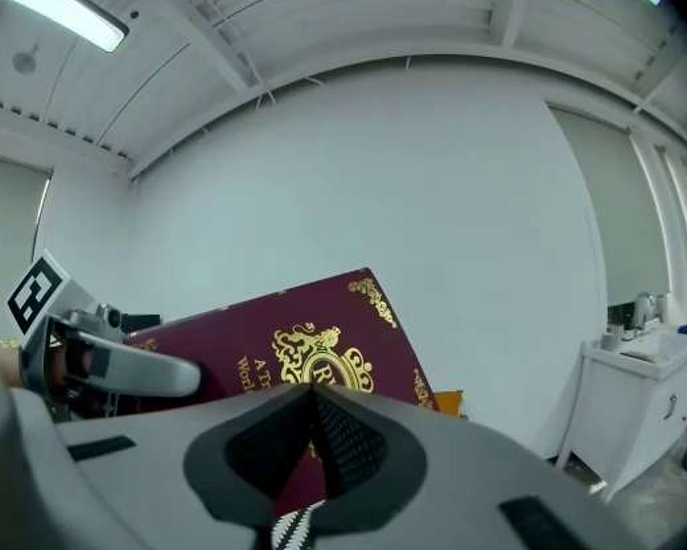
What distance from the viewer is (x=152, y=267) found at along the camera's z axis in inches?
54.92

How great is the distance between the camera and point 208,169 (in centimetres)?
133.5

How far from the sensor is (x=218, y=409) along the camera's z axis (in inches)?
2.44

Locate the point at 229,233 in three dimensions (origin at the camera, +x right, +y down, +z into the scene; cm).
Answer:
(-77.2, -29.5, 121.1)

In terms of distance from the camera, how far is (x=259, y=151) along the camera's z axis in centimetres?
123.0

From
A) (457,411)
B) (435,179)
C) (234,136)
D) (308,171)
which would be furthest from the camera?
(234,136)

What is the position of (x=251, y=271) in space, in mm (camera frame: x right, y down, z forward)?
(-564, -25, 1143)

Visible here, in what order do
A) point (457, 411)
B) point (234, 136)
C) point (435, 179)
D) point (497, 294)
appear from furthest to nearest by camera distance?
point (234, 136), point (435, 179), point (497, 294), point (457, 411)

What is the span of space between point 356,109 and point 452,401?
5.529ft

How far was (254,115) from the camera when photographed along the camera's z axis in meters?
1.292

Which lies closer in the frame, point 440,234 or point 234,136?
point 440,234

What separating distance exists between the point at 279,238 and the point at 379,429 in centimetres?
116.3

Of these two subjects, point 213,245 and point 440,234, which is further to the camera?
point 213,245

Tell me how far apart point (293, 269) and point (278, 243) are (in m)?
0.190

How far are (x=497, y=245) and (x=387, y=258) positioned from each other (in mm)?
558

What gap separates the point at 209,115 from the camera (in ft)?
3.907

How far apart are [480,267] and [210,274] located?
162.6cm

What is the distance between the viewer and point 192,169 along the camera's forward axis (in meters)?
1.389

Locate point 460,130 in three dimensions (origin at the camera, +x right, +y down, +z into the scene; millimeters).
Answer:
(700, -841, 960)

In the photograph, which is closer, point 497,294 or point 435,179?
point 497,294

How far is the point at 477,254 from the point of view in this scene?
89.0 centimetres

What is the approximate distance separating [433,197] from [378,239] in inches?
14.34

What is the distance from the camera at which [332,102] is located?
115.4cm
